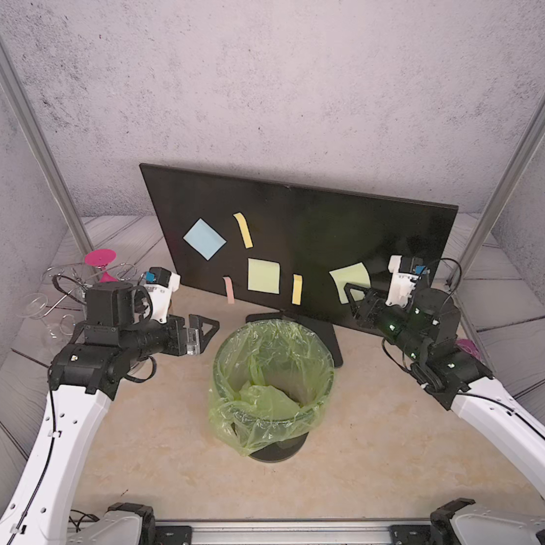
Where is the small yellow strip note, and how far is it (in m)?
(298, 279), 0.822 m
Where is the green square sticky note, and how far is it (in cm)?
(263, 275), 82.9 cm
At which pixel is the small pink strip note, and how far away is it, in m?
(230, 292), 0.931 m
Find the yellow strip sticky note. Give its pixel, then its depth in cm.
(247, 240), 77.2 cm
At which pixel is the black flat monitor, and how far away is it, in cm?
(290, 248), 98.0 cm
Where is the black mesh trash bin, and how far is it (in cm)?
(271, 378), 88.4 cm
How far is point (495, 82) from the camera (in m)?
0.821
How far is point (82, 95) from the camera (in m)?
0.839
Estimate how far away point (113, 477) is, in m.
0.841
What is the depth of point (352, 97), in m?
0.844
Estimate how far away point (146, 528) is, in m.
0.661
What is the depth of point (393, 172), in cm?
98.0
